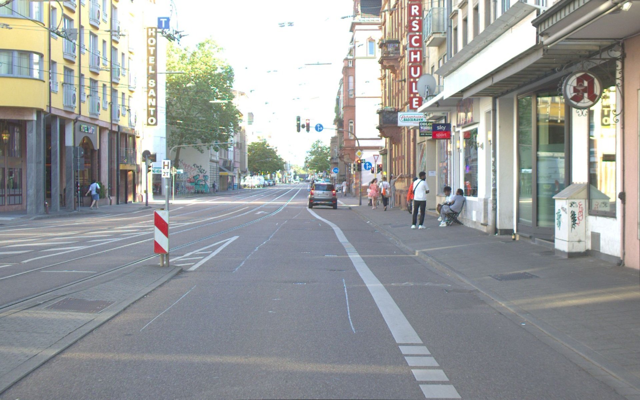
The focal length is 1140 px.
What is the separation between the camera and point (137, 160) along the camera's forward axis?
7986 cm

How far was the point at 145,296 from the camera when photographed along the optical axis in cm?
1468

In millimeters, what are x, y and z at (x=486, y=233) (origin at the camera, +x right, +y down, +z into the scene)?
(4574, 1021, 31008)

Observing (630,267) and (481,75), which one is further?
(481,75)

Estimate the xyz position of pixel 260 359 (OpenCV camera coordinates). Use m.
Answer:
(-0.49, 1.38, 9.75)

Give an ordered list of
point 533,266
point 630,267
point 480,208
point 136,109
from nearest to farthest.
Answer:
point 630,267 → point 533,266 → point 480,208 → point 136,109

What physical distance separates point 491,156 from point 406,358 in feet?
78.4

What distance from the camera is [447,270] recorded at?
21.4 meters

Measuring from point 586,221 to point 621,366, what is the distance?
11.1 metres

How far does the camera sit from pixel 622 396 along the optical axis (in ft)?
27.2

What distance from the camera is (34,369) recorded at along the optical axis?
29.6 ft

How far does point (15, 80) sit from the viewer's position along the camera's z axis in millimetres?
52194

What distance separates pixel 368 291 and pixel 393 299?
1074 millimetres

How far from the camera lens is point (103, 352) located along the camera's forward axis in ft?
33.0

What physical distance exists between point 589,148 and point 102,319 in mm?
11614

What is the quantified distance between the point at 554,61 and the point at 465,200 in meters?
14.9

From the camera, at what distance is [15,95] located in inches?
2055

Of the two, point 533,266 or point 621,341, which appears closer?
point 621,341

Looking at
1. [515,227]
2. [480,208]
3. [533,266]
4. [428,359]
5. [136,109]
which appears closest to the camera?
[428,359]

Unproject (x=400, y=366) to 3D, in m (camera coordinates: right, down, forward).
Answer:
(0.68, 1.40, 9.42)

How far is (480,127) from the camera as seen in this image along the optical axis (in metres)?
35.3

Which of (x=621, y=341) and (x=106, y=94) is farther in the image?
(x=106, y=94)

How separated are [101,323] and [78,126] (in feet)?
171
